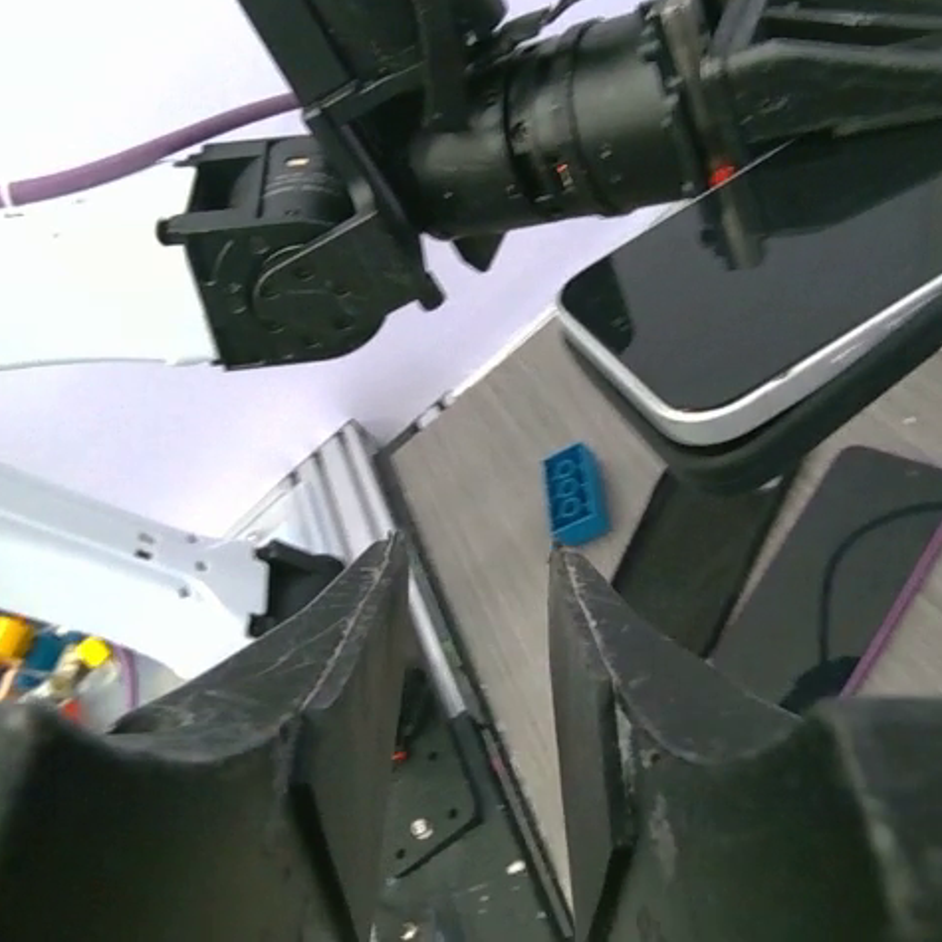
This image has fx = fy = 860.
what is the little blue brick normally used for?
building things as a toy
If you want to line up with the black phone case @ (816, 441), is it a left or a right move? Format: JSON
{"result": "right"}
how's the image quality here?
bright but a bit soft and grainy
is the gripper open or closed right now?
the gripper is open, with a gap between its two fingers.
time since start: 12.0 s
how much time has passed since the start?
12.0 s
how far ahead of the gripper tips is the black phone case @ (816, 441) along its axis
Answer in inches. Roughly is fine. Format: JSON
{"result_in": 1}
